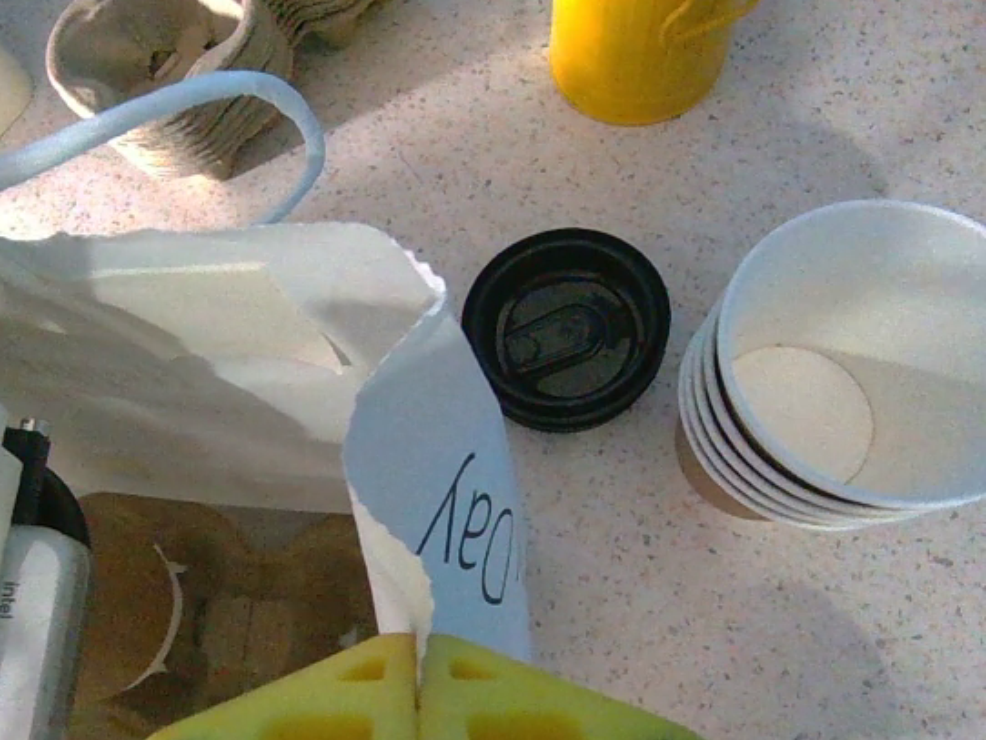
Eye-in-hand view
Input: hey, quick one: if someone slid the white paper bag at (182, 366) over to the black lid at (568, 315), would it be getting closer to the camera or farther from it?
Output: Farther.
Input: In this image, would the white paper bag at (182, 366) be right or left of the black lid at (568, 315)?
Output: Left.
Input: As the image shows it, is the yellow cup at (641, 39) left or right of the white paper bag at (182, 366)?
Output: Right.
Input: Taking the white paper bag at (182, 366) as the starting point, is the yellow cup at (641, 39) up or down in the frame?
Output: Up.
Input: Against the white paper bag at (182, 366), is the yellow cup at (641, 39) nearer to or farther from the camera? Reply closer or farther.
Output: Farther.
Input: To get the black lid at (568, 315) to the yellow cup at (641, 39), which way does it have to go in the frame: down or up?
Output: Up.
